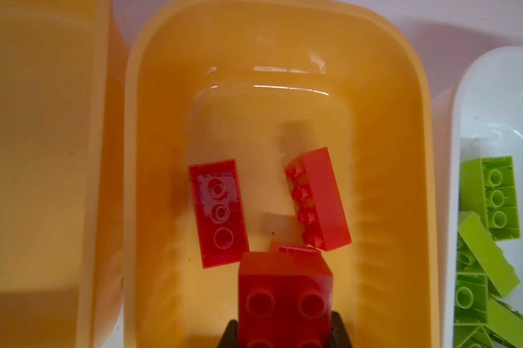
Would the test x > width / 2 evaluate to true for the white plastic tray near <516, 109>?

Yes

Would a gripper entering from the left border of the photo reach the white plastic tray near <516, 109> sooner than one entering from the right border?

No

